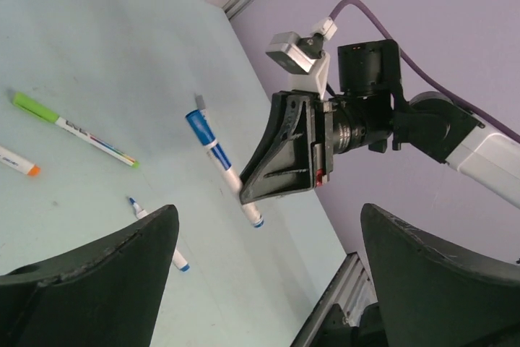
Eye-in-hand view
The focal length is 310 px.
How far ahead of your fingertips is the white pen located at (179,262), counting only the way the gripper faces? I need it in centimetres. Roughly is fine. 8 cm or so.
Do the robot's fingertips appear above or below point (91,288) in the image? The robot's fingertips appear above point (91,288) in the image.
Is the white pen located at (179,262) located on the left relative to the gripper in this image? yes
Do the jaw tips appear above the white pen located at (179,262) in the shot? Yes.
